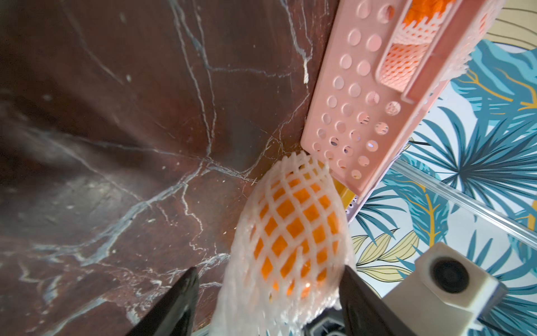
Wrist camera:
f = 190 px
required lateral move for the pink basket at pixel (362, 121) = right
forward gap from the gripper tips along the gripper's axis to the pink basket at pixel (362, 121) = 82 mm
